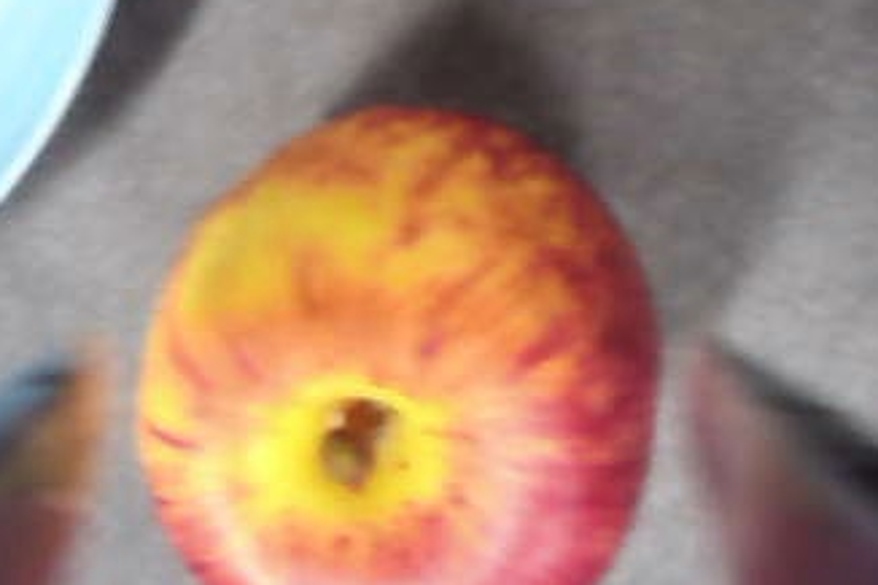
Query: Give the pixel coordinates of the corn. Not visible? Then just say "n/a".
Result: n/a
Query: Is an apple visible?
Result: yes
